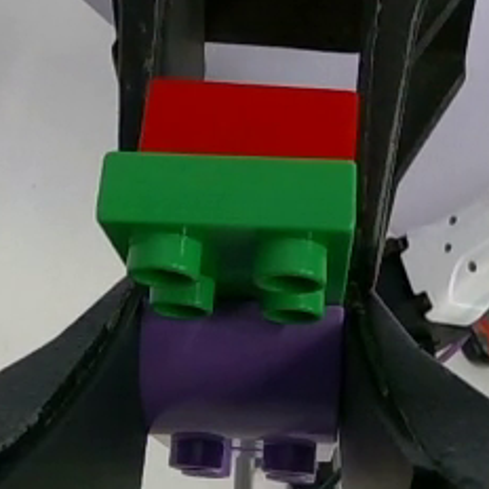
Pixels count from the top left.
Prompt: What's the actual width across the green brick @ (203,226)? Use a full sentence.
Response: The green brick @ (203,226) is approximately 3.0 centimetres in width.

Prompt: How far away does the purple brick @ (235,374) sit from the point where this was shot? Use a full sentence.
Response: From the lens, the purple brick @ (235,374) is about 12.2 centimetres away.

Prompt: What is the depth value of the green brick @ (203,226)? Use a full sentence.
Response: The distance from the camera to the green brick @ (203,226) is 9.9 centimetres.

